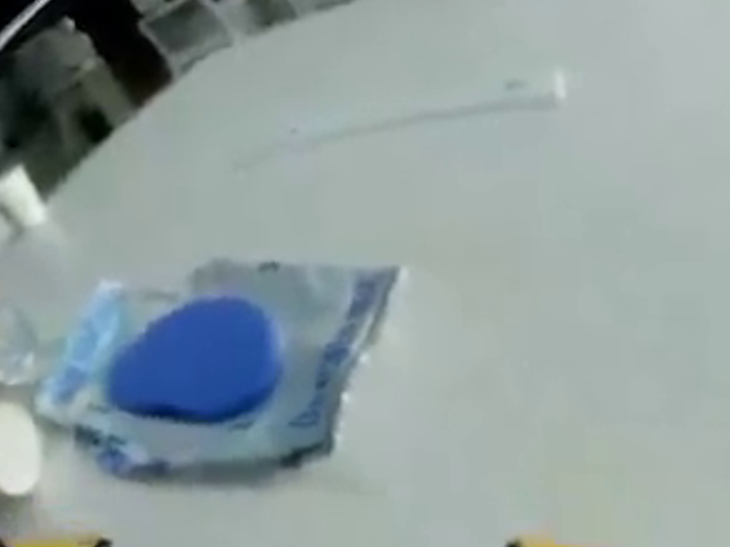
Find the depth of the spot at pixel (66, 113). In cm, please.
Approximately 385.8 cm.

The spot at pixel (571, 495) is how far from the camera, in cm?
Somewhere near 15.0 cm.

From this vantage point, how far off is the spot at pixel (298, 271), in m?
The spot at pixel (298, 271) sits about 0.275 m away.

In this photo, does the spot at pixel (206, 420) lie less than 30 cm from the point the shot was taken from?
yes

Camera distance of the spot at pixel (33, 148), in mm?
I'd estimate 3902 mm.

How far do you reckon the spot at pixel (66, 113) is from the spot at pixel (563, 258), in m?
My estimate is 4.674 m.

